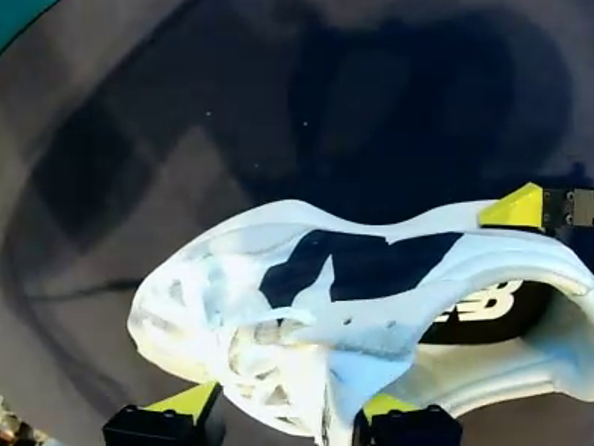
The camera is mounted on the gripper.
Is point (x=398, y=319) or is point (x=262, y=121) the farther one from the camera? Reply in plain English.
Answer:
Of point (x=398, y=319) and point (x=262, y=121), the more remote from the camera is point (x=262, y=121).
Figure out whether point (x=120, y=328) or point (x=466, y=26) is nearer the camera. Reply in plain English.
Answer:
In the depth comparison of point (x=466, y=26) and point (x=120, y=328), the closer one is point (x=466, y=26).
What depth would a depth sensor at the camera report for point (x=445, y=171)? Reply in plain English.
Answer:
In this image, the depth of point (x=445, y=171) is roughly 17.9 centimeters.
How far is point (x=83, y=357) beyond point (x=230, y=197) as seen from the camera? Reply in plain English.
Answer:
The range offset of point (x=83, y=357) beyond point (x=230, y=197) is 8.0 centimeters.
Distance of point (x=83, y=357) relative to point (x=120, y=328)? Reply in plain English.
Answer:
Straight-line distance, point (x=120, y=328) to point (x=83, y=357): 9.9 centimeters.
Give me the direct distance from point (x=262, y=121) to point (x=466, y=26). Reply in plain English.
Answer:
The distance separating point (x=262, y=121) and point (x=466, y=26) is roughly 14.6 centimeters.
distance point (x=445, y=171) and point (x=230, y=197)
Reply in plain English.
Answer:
The vector from point (x=445, y=171) to point (x=230, y=197) has a length of 13.7 centimeters.
